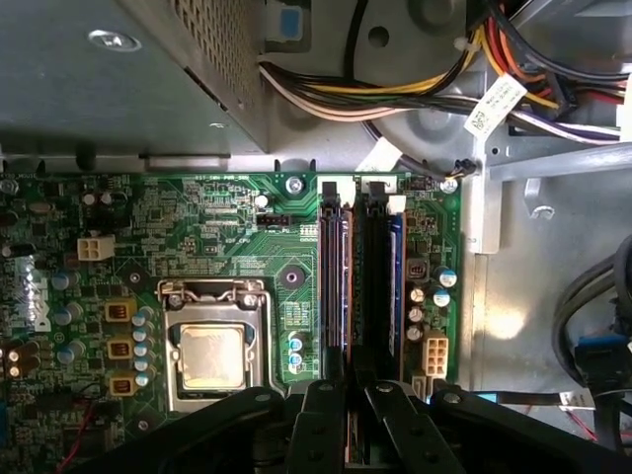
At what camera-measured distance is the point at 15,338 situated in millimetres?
188

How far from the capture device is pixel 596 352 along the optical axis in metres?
0.197

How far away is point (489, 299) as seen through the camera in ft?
0.678

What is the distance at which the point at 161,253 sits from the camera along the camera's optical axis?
18.4cm

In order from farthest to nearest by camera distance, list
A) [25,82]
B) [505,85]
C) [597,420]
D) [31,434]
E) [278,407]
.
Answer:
[31,434] > [597,420] > [505,85] > [278,407] > [25,82]

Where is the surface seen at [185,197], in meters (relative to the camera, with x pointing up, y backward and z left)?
(0.021, -0.182, 0.062)

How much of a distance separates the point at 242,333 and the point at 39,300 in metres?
0.100

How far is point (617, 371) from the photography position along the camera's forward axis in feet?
0.594

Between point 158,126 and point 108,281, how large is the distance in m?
0.101

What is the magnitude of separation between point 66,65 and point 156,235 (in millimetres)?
129

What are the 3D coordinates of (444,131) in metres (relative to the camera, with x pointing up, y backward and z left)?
(0.054, -0.192, -0.063)

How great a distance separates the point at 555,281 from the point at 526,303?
19 millimetres

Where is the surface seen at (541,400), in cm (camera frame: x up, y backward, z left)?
(-7.7, -18.6, -10.8)

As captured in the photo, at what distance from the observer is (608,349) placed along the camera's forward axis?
194 millimetres

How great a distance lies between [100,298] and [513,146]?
21.2cm

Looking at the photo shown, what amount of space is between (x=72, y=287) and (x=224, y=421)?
137mm

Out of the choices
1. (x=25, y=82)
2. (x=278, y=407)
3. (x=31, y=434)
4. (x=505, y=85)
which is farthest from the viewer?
(x=31, y=434)

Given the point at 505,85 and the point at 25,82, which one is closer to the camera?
the point at 25,82

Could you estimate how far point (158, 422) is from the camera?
19.3cm

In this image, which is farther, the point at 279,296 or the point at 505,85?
the point at 279,296

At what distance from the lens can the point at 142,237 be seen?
184 mm

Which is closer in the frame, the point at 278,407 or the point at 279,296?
the point at 278,407

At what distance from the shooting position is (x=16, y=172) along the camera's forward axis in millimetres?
183
